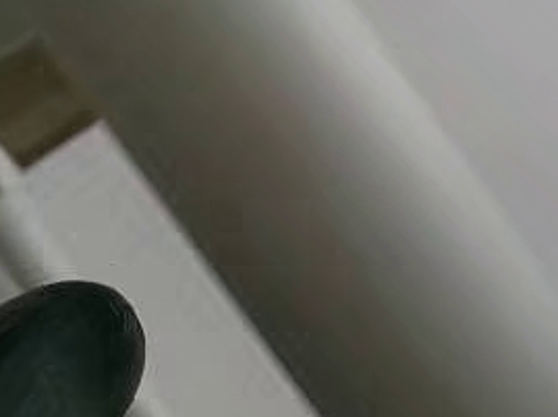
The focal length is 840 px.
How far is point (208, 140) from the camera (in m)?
0.079
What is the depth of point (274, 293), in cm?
8.1
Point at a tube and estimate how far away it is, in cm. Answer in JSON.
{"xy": [270, 212], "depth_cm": 7.9}
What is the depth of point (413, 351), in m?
0.078
